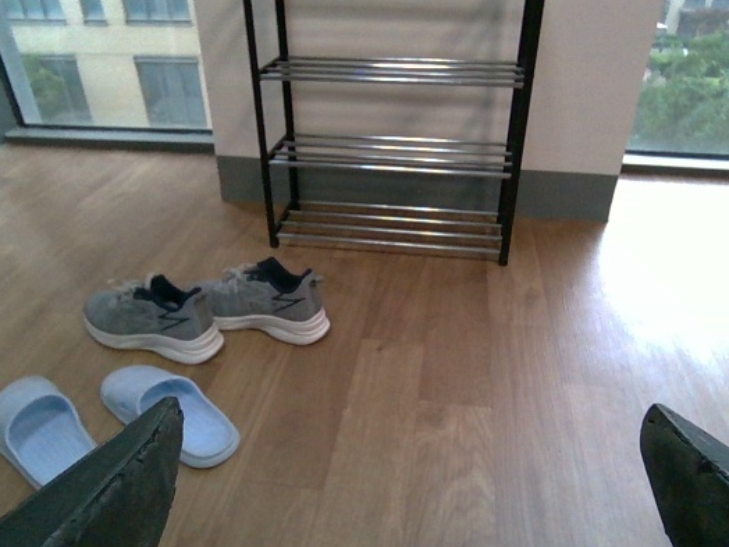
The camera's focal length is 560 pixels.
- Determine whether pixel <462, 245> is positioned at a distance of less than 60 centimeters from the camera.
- No.
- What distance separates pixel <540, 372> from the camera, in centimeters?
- 86.3 centimeters.
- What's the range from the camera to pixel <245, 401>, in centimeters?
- 81.1 centimeters.
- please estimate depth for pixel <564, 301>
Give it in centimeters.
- 103.5 centimeters.
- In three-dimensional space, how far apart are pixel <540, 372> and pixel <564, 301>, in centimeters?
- 22.3 centimeters.
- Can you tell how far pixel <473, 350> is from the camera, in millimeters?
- 911 millimeters.
